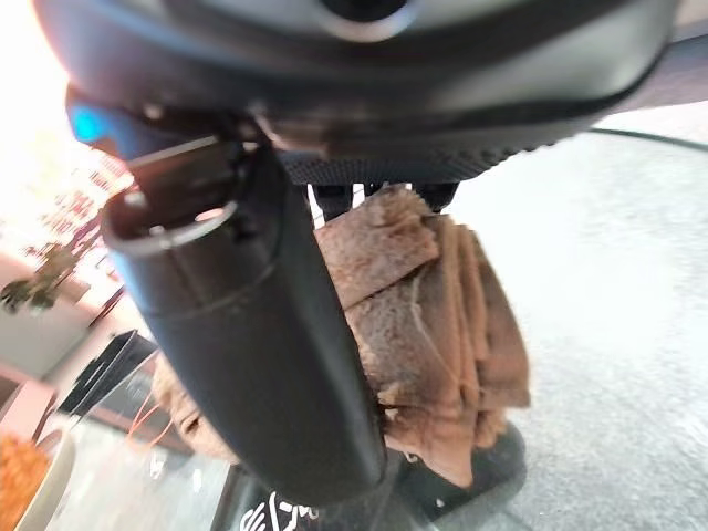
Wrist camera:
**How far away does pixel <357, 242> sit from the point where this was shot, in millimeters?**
97 mm

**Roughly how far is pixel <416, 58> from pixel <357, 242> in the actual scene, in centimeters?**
5.5 cm

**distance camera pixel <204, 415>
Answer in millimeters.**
67 mm

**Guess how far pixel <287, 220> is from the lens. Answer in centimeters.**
6.0 cm

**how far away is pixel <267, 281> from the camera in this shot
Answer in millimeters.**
56 mm

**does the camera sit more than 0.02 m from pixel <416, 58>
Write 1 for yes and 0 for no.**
1

